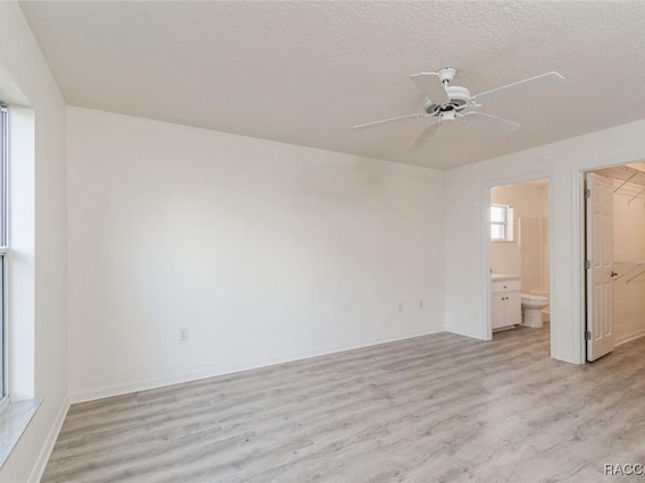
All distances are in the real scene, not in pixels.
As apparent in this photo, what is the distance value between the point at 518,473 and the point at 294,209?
297cm

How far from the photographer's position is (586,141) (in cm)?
360

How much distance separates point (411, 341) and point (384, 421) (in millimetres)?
2215

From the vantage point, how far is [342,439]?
2.29 metres

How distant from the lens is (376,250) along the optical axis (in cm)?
457

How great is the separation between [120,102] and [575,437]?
13.5 ft

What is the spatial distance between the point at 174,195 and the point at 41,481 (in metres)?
2.22

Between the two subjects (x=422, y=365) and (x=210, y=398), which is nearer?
(x=210, y=398)

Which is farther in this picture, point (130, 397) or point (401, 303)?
point (401, 303)

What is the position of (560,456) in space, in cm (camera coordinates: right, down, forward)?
(143, 129, 208)

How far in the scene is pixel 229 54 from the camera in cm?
212

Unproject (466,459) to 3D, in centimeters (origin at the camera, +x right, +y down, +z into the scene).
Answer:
(86, 130, 206)

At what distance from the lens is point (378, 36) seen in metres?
1.93

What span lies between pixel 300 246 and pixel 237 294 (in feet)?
2.89

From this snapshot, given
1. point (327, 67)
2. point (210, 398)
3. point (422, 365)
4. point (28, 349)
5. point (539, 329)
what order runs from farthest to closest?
point (539, 329) > point (422, 365) > point (210, 398) > point (327, 67) > point (28, 349)

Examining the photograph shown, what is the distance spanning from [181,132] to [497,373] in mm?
3878

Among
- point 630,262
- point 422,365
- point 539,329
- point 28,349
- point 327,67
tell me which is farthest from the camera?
point 539,329

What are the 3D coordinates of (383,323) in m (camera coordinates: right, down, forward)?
(0.81, 1.09, 4.61)

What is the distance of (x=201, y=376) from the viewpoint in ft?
11.0

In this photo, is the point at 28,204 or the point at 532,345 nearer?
the point at 28,204

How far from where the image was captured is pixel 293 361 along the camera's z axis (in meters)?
3.85

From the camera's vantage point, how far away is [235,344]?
3.56 m

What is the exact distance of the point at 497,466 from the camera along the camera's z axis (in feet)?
6.54
